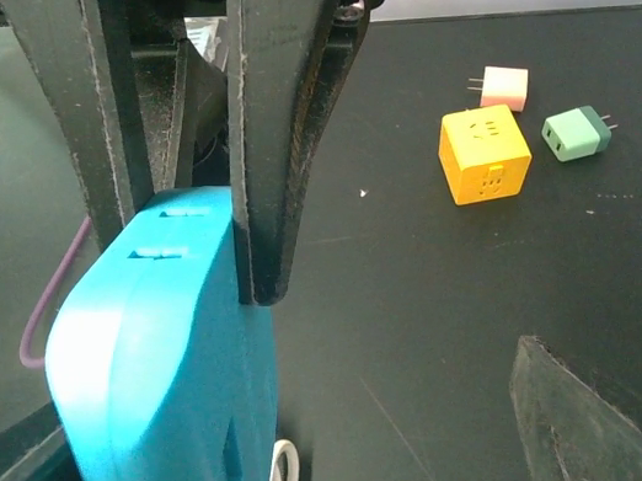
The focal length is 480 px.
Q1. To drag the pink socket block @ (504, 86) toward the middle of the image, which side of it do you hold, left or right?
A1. Left

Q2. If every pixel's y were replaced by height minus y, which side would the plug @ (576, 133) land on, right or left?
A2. Right

